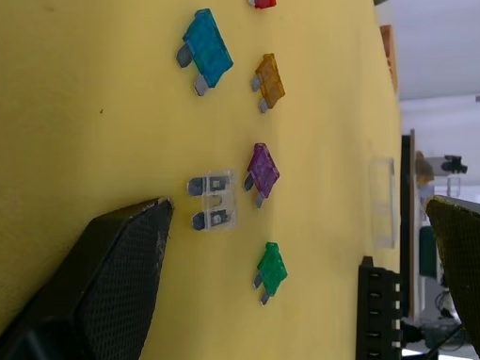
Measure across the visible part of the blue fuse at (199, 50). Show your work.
Actual span: about 1.9 cm
Endpoints: (189, 25), (215, 85)
Span in the image = sqrt((215 - 189)^2 + (85 - 25)^2) = 65 px
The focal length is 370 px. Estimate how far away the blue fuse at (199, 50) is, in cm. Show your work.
Distance from the camera = focal length * actual span / span in the image = 370 * 1.9 / 65 = 10.8 cm
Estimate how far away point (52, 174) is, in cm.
6.9
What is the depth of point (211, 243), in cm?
11.5
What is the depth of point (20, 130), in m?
0.064
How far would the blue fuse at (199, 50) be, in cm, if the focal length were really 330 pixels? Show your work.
Distance from the camera = focal length * actual span / span in the image = 330 * 1.9 / 65 = 9.6 cm
